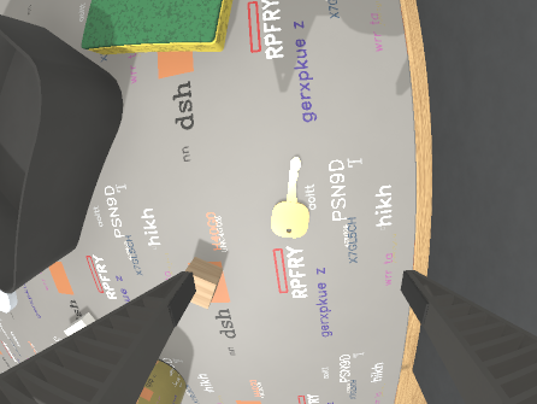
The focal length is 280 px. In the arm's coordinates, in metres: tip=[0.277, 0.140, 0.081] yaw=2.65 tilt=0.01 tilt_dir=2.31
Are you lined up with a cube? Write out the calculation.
Cube: pixel (204, 281)
Going straight down, the gripper lands at: (295, 200)
Error right in the picture: about -0.070 m
Error up in the picture: about -0.057 m
Picture right, in the arm's axes = (cos(yaw), sin(yaw)) = (cos(2.65), sin(2.65)) = (-0.882, 0.472)
Picture up, in the arm's axes = (-sin(yaw), cos(yaw)) = (-0.472, -0.882)
Move = error right * picture right + error up * picture up = -0.070 * (-0.882, 0.472) + (-0.057) * (-0.472, -0.882) = (0.089, 0.017) m
Goal = tip + move = (0.277, 0.140) + (0.089, 0.017) = (0.366, 0.157) m
Distance to move = sqrt(0.089^2 + 0.017^2) = 0.091 m
Lined up (within 0.02 m)? 0.091 >= 0.02, so no
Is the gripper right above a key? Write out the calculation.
Key: pixel (290, 209)
Going straight down, the gripper lands at: (295, 200)
Error right in the picture: about -0.003 m
Error up in the picture: about -0.006 m
Picture right, in the arm's axes = (cos(yaw), sin(yaw)) = (cos(2.65), sin(2.65)) = (-0.882, 0.472)
Picture up, in the arm's axes = (-sin(yaw), cos(yaw)) = (-0.472, -0.882)
Move = error right * picture right + error up * picture up = -0.003 * (-0.882, 0.472) + (-0.006) * (-0.472, -0.882) = (0.005, 0.004) m
Goal = tip + move = (0.277, 0.140) + (0.005, 0.004) = (0.282, 0.144) m
Distance to move = sqrt(0.005^2 + 0.004^2) = 0.006 m
Lined up (within 0.02 m)? 0.006 < 0.02, so yes
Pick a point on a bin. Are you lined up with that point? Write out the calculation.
Bin: pixel (57, 152)
Going straight down, the gripper lands at: (295, 200)
Error right in the picture: about -0.152 m
Error up in the picture: about 0.047 m
Picture right, in the arm's axes = (cos(yaw), sin(yaw)) = (cos(2.65), sin(2.65)) = (-0.882, 0.472)
Picture up, in the arm's axes = (-sin(yaw), cos(yaw)) = (-0.472, -0.882)
Move = error right * picture right + error up * picture up = -0.152 * (-0.882, 0.472) + 0.047 * (-0.472, -0.882) = (0.112, -0.113) m
Goal = tip + move = (0.277, 0.140) + (0.112, -0.113) = (0.389, 0.027) m
Distance to move = sqrt(0.112^2 + (-0.113)^2) = 0.159 m
Lined up (within 0.02 m)? 0.159 >= 0.02, so no
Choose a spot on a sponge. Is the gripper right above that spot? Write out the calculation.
Sponge: pixel (163, 4)
Going straight down, the gripper lands at: (295, 200)
Error right in the picture: about -0.090 m
Error up in the picture: about 0.142 m
Picture right, in the arm's axes = (cos(yaw), sin(yaw)) = (cos(2.65), sin(2.65)) = (-0.882, 0.472)
Picture up, in the arm's axes = (-sin(yaw), cos(yaw)) = (-0.472, -0.882)
Move = error right * picture right + error up * picture up = -0.090 * (-0.882, 0.472) + 0.142 * (-0.472, -0.882) = (0.012, -0.168) m
Goal = tip + move = (0.277, 0.140) + (0.012, -0.168) = (0.289, -0.028) m
Distance to move = sqrt(0.012^2 + (-0.168)^2) = 0.168 m
Lined up (within 0.02 m)? 0.168 >= 0.02, so no
